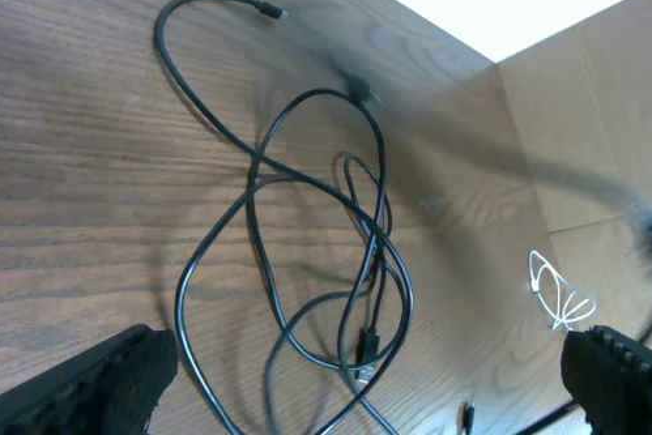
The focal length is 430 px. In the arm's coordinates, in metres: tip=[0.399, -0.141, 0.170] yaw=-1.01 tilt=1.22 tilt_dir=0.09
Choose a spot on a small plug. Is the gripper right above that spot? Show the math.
Small plug: pixel (367, 344)
Spot straight below the gripper: (62, 395)
Error right in the picture ~ 0.211 m
Error up in the picture ~ 0.059 m
Picture right, in the arm's axes = (cos(yaw), sin(yaw)) = (cos(-1.01), sin(-1.01)) = (0.532, -0.847)
Picture up, in the arm's axes = (-sin(yaw), cos(yaw)) = (0.847, 0.532)
Move = error right * picture right + error up * picture up = 0.211 * (0.532, -0.847) + 0.059 * (0.847, 0.532) = (0.162, -0.147) m
New position = tip + move = (0.399, -0.141) + (0.162, -0.147) = (0.561, -0.288) m
Length of the move = sqrt(0.162**2 + (-0.147)**2) = 0.219 m
Lined up (within 0.02 m)? 0.219 >= 0.02, so no
